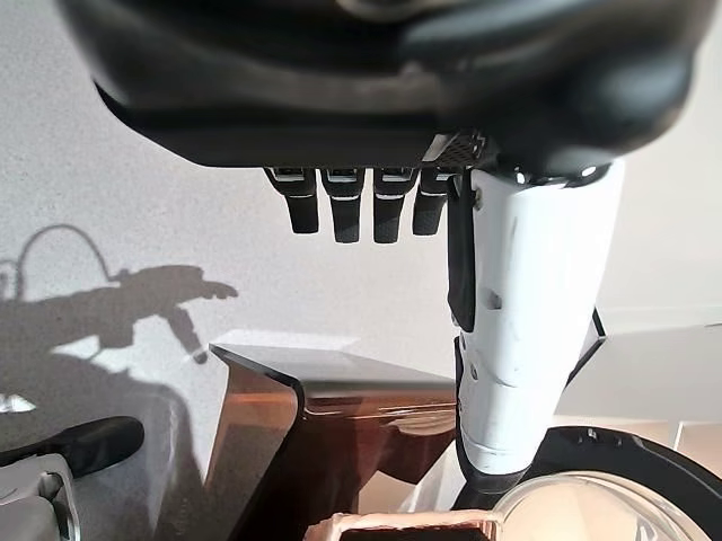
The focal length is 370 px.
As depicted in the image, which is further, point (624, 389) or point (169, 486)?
point (624, 389)

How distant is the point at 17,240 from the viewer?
49.0 centimetres

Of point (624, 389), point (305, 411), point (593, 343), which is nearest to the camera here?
point (305, 411)

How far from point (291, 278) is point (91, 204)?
1.141 ft

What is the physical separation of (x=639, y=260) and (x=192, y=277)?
174.1cm

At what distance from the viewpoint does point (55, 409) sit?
47.8 centimetres

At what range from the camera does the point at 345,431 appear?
35.8 cm

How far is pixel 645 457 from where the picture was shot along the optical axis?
1.513ft

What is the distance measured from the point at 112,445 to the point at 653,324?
1952mm

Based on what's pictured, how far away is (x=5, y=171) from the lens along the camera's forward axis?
497 millimetres

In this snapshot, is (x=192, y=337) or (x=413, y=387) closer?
(x=413, y=387)

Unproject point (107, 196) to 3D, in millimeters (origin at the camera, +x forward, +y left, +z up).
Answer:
(567, 411, 105)

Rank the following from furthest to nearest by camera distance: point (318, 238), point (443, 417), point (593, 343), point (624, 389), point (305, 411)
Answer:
point (593, 343) → point (624, 389) → point (318, 238) → point (443, 417) → point (305, 411)

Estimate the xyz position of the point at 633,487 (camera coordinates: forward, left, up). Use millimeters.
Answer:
(439, -326, -276)

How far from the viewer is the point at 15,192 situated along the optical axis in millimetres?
499

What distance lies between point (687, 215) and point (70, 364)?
77.15 inches

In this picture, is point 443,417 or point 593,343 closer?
point 443,417

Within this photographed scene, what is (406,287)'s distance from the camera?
958 millimetres

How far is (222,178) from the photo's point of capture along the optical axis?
0.693 meters

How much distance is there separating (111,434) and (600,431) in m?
0.681

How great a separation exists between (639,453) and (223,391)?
2.040 feet

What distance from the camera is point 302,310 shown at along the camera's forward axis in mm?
746

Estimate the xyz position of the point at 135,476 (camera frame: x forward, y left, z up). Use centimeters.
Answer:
(51.7, 33.6, -30.7)
